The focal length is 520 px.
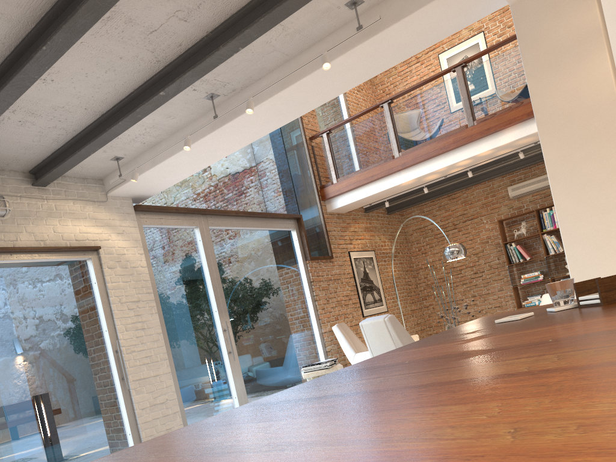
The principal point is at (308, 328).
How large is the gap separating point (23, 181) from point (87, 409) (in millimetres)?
2200

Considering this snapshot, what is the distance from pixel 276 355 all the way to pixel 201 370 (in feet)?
4.56

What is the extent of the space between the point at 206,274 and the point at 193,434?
230 inches

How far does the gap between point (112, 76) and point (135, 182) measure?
1755 mm

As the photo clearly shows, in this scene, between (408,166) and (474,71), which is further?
(408,166)

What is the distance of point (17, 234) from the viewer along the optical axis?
4.72 m

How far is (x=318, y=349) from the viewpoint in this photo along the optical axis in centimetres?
815

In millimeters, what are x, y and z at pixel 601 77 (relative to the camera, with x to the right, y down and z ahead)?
(1719, -1471, 3067)

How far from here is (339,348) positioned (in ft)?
27.7

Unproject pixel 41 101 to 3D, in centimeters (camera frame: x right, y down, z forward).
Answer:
(-190, -163, 375)

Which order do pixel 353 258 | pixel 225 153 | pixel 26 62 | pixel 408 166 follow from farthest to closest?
pixel 353 258 → pixel 408 166 → pixel 225 153 → pixel 26 62

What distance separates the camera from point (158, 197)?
6827mm

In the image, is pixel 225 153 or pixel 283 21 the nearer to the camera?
pixel 283 21

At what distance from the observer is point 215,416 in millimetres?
1045

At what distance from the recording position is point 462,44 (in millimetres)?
9948

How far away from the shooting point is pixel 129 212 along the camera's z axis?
5.71m

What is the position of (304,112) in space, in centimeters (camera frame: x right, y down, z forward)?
(-3, -187, 454)

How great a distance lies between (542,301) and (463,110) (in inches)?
116

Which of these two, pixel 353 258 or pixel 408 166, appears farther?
pixel 353 258

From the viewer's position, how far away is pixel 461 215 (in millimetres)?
10428

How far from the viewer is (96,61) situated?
11.2 ft

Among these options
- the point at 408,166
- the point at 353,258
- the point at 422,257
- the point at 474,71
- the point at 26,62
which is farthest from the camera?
the point at 422,257

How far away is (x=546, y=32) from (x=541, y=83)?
0.29m
